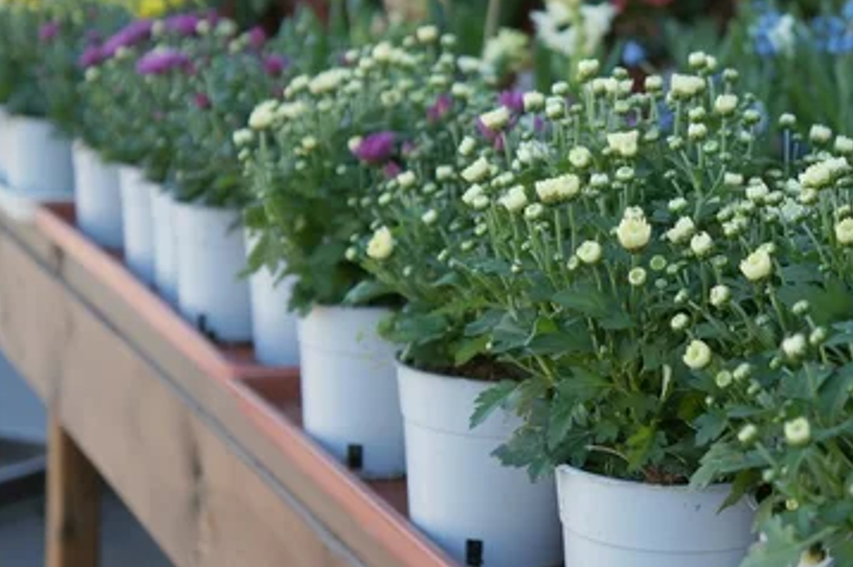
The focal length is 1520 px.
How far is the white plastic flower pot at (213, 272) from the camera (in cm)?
147.5
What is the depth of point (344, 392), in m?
1.165
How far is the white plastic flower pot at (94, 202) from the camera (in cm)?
186.0
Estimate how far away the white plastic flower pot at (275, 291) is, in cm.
135.1
